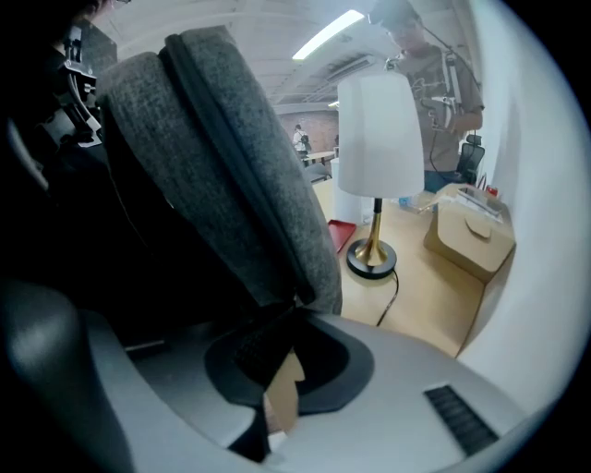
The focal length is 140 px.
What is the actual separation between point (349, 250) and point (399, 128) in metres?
0.313

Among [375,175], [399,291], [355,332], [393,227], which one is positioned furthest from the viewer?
[393,227]

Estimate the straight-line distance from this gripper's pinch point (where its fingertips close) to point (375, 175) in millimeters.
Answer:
208

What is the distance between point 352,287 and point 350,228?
0.239 metres

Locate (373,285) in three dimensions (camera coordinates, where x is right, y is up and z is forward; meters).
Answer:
(0.194, -0.124, 0.302)

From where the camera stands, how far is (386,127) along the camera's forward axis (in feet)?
0.480

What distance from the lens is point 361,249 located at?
36.5 centimetres

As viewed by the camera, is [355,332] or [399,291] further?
[399,291]

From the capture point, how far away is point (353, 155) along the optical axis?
195mm

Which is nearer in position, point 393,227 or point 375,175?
point 375,175

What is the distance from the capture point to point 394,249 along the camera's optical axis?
1.221ft

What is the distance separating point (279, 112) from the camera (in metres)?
3.824

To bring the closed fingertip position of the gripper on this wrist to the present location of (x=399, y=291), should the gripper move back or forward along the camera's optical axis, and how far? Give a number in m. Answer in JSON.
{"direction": "forward", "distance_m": 0.163}

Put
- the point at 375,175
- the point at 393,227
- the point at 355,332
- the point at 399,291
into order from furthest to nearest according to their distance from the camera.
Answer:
the point at 393,227
the point at 399,291
the point at 375,175
the point at 355,332

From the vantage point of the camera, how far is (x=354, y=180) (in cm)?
21.2

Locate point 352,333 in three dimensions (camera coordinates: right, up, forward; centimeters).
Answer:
(3.2, -5.4, 6.3)

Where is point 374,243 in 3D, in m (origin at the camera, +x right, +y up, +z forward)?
(0.207, -0.022, 0.329)

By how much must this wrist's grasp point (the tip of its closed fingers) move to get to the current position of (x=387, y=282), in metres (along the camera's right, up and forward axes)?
(0.238, -0.064, 0.191)

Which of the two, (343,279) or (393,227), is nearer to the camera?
(343,279)

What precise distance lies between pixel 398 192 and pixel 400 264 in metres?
0.250

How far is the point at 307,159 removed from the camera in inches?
104.91

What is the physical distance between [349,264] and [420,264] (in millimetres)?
208

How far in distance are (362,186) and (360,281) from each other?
0.234 metres

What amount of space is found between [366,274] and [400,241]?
200mm

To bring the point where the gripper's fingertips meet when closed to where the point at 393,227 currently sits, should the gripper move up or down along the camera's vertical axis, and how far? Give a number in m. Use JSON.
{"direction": "up", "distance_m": 0.080}

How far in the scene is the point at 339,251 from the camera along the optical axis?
42.2 cm

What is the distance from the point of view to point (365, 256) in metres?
0.346
